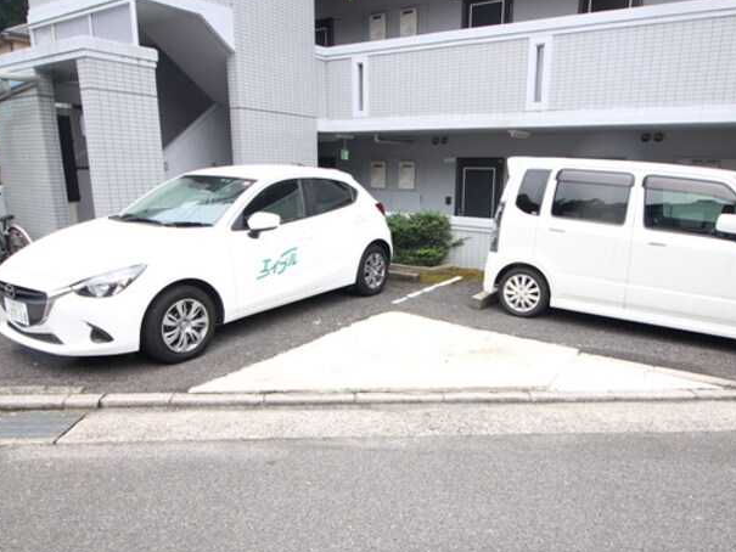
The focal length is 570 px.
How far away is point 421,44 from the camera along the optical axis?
10184mm

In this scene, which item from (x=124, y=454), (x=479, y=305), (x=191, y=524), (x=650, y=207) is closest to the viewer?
(x=191, y=524)

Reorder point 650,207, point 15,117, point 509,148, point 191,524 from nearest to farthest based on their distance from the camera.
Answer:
point 191,524
point 650,207
point 15,117
point 509,148

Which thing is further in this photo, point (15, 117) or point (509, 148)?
point (509, 148)

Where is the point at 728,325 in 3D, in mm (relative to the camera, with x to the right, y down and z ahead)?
(3765, 513, 5680)

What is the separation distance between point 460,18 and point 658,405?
31.5 feet

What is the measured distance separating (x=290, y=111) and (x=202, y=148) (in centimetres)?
172

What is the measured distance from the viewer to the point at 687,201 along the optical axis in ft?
19.2

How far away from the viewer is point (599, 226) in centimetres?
632

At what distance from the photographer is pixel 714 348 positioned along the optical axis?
234 inches

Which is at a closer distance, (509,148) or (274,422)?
(274,422)

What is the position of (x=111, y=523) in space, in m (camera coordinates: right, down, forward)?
(-1.40, 1.36, 3.16)

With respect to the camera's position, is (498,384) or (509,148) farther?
(509,148)

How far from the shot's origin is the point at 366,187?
13.6m

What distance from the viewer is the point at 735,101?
7.58m

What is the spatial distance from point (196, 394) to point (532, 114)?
697 centimetres

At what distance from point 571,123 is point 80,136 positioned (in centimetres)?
869

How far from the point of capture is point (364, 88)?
1105 cm

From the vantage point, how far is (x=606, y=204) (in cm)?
634

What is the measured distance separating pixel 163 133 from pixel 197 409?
27.1ft

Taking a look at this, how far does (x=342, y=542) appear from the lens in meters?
2.93

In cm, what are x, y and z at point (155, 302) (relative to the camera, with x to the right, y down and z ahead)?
(-189, 24, 524)

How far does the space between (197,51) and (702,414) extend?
30.8 ft
